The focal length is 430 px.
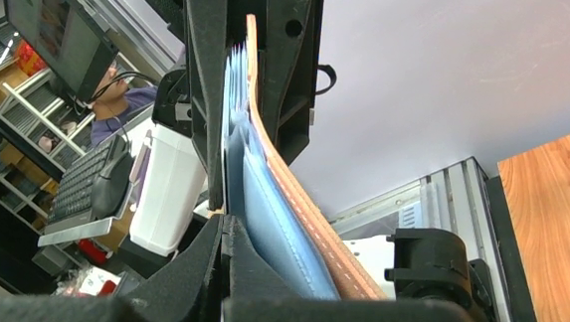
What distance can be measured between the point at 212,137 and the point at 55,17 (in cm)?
52.7

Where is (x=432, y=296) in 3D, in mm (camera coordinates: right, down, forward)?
(132, 124, 398)

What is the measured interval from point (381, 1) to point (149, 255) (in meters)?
0.443

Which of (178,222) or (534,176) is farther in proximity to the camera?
(534,176)

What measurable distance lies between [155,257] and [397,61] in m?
0.433

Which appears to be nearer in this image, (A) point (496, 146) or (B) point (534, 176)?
(B) point (534, 176)

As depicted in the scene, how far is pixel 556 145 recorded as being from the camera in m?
0.616

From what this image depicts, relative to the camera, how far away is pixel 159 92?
324 mm

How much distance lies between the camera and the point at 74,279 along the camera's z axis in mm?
3704

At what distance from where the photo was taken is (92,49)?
1.867 feet

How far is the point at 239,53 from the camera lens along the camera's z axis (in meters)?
0.185

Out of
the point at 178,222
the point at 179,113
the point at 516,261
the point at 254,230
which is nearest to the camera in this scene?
the point at 254,230

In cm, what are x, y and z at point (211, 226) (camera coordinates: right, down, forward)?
(-2.3, 2.0, 12.8)

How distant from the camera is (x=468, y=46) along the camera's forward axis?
60.6 centimetres

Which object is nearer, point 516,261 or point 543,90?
point 516,261

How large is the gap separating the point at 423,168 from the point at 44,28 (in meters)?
0.647

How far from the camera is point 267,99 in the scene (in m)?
0.181

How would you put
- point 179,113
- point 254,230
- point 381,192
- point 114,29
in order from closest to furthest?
point 254,230, point 179,113, point 114,29, point 381,192

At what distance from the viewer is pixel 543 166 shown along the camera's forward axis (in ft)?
1.978

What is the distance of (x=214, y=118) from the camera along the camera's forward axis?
7.00 inches

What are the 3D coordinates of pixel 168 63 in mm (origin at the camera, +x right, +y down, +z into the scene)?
(-187, -156, 672)

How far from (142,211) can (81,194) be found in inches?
11.83
